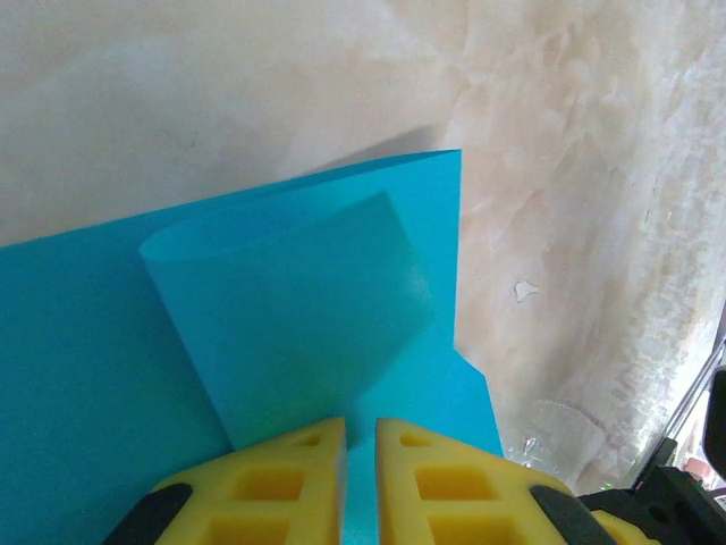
the paper at column 285, row 295 alignment move from the gripper axis: left by 0.012 metres, up by 0.037 metres
depth of the paper at column 285, row 295: 0.074 metres
